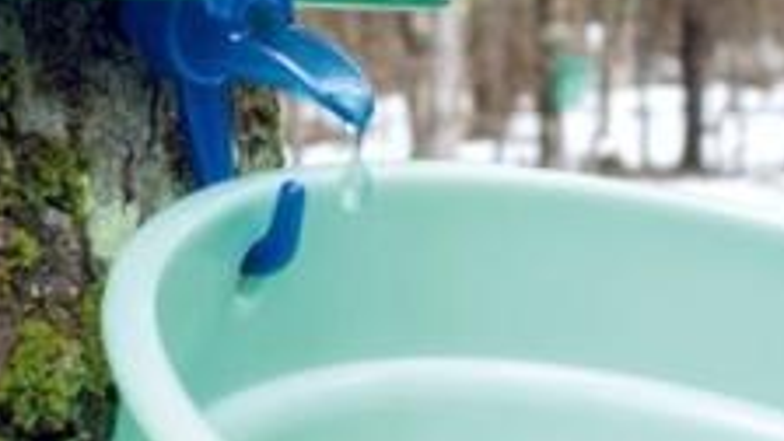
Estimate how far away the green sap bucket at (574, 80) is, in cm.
834.4
